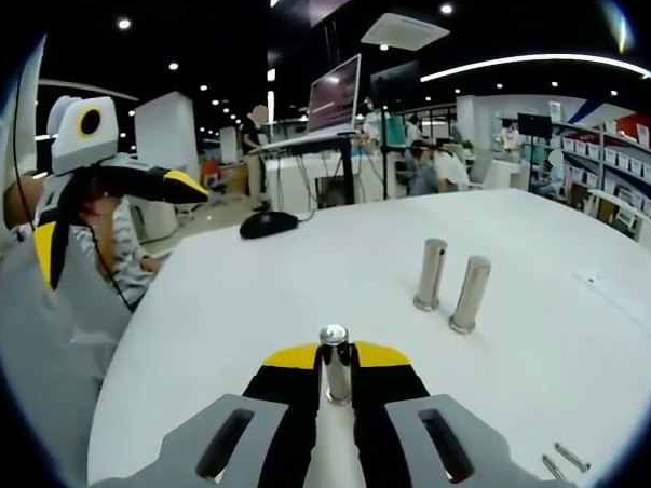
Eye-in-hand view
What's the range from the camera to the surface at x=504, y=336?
Approx. 0.139 meters.
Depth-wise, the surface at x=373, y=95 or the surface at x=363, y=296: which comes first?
The surface at x=363, y=296.
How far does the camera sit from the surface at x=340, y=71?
Approx. 0.563 meters.
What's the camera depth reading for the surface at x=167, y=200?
Approx. 0.164 meters.
